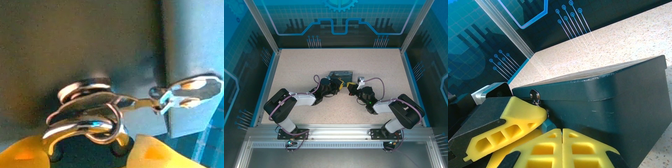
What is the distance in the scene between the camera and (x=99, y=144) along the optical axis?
8.8 centimetres

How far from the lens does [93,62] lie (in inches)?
3.32

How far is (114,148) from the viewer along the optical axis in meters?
0.087

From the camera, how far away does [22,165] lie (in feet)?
0.247
